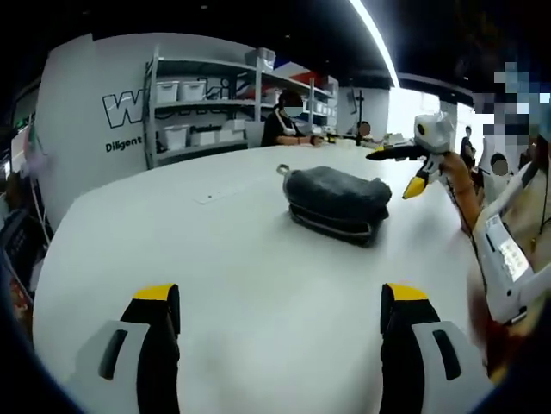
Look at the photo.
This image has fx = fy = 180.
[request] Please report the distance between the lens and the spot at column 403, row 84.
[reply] 137.8 in
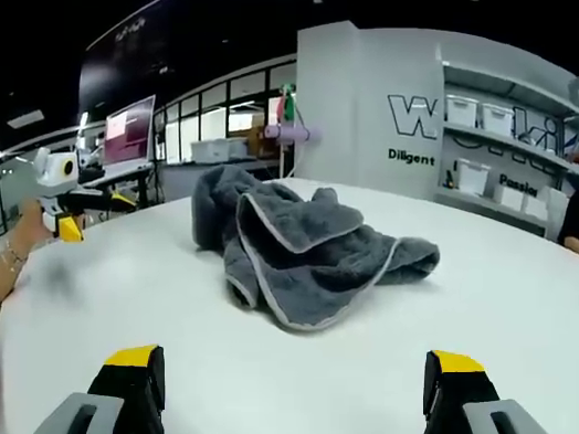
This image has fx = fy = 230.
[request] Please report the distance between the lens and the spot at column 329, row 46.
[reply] 89.4 in
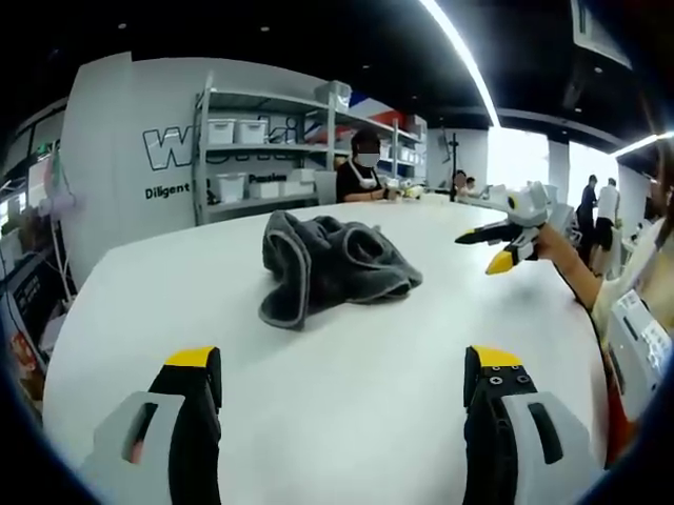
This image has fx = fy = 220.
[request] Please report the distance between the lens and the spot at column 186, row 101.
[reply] 62.2 in
